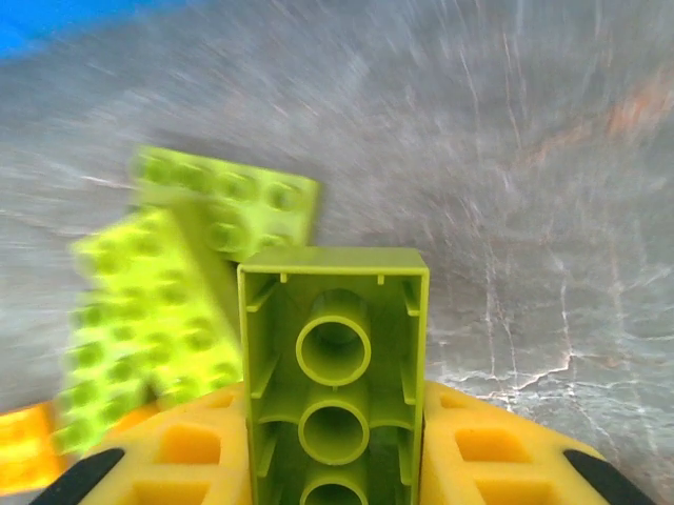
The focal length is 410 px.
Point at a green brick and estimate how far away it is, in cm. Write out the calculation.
Pixel: (333, 316)
Opposite edges: (245, 376), (422, 376)
Apparent size = 422 - 245 = 177 px
Real size ≈ 3.2 cm
Distance from the camera = focal length × real size / apparent size = 410 × 3.2 / 177 = 7.4 cm
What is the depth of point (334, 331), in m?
0.088
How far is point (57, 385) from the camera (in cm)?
16.8
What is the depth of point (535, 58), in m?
0.118
